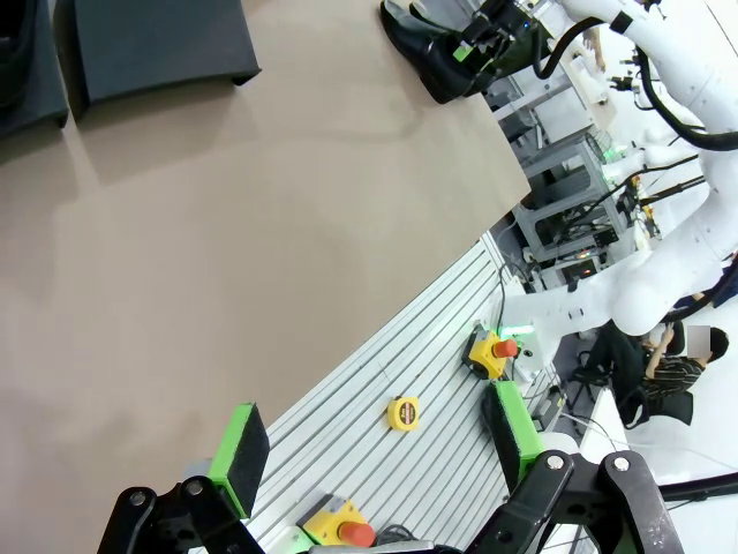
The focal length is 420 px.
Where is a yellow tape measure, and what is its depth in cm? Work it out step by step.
Pixel: (403, 411)
Edges: (403, 397), (403, 431)
Size in pixels = 431 - 397 = 34 px
True size ≈ 5.8 cm
Distance from the camera = focal length × true size / size in pixels = 420 × 5.8 / 34 = 71.6 cm
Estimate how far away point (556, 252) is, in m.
2.61
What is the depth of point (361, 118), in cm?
63.8
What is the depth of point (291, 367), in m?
0.45
